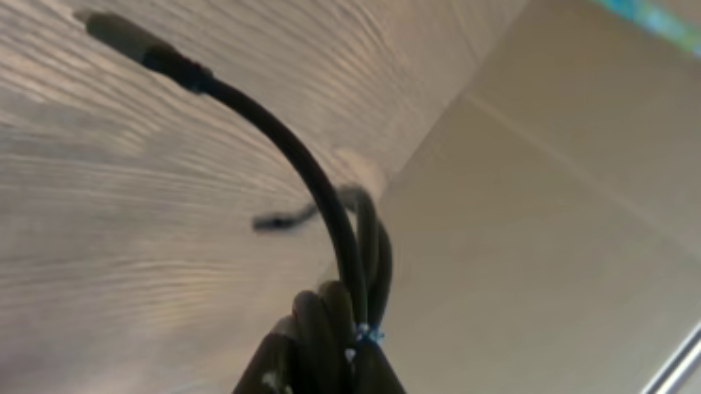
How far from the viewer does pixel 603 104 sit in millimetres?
840

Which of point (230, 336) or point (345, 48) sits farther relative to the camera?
point (230, 336)

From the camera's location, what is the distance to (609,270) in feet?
2.689

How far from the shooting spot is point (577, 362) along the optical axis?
0.824m

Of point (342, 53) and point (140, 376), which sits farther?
point (140, 376)

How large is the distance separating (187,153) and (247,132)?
0.066 meters

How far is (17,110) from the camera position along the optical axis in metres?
0.324

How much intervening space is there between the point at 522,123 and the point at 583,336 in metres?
0.297

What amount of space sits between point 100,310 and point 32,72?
264 millimetres

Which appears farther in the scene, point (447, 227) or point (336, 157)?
point (447, 227)

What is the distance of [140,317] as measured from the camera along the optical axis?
0.581 meters

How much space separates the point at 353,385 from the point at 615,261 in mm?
816

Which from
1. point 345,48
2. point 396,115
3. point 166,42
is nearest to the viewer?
point 166,42

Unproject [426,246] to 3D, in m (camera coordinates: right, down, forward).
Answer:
(0.110, 0.070, 0.904)

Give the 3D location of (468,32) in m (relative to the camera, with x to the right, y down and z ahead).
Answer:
(0.151, -0.211, 0.776)

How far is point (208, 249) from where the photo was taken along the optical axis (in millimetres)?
600

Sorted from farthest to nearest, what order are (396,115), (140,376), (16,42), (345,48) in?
1. (396,115)
2. (140,376)
3. (345,48)
4. (16,42)

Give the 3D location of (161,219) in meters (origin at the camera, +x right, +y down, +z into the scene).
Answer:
(-0.156, 0.018, 0.503)

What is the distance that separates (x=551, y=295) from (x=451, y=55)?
1.141 ft

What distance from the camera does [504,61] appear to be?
0.890 m

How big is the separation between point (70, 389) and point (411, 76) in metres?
0.485

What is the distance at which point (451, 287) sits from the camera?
2.913ft

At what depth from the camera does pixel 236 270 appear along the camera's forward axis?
26.99 inches
